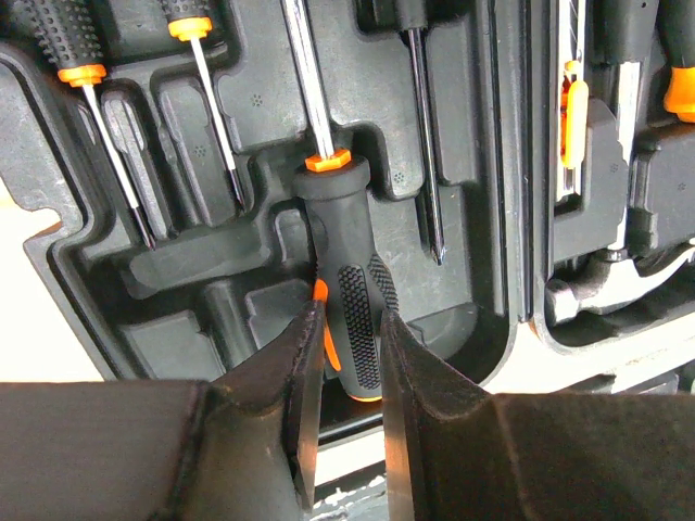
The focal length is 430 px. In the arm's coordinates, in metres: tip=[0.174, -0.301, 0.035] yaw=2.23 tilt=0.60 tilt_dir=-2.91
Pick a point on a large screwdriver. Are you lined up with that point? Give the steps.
Large screwdriver: at (355, 288)
Where the gripper would land if lowered straight down: (352, 317)
Gap right in the picture ≈ 0.000 m
Gap up in the picture ≈ 0.013 m
Picture right, in the arm's axes = (cos(yaw), sin(yaw)) = (cos(2.23), sin(2.23)) = (-0.612, 0.790)
Picture up, in the arm's axes = (-sin(yaw), cos(yaw)) = (-0.790, -0.612)
Move = gap right × picture right + gap up × picture up = 0.000 × (-0.612, 0.790) + 0.013 × (-0.790, -0.612) = (-0.010, -0.008) m
Goal = tip + move = (0.174, -0.301) + (-0.010, -0.008) = (0.164, -0.309) m
Length of the move = √((-0.010)² + (-0.008)²) = 0.013 m
Lined up (within 0.02 m)? 0.013 < 0.02, so yes
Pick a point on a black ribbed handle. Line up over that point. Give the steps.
Black ribbed handle: at (63, 24)
Where the gripper would land if lowered straight down: (352, 317)
Gap right in the picture ≈ -0.074 m
Gap up in the picture ≈ 0.087 m
Picture right, in the arm's axes = (cos(yaw), sin(yaw)) = (cos(2.23), sin(2.23)) = (-0.612, 0.790)
Picture up, in the arm's axes = (-sin(yaw), cos(yaw)) = (-0.790, -0.612)
Move = gap right × picture right + gap up × picture up = -0.074 × (-0.612, 0.790) + 0.087 × (-0.790, -0.612) = (-0.023, -0.112) m
Goal = tip + move = (0.174, -0.301) + (-0.023, -0.112) = (0.151, -0.413) m
Length of the move = √((-0.023)² + (-0.112)²) = 0.114 m
Lined up to begin with (within 0.02 m)? 0.114 ≥ 0.02, so no
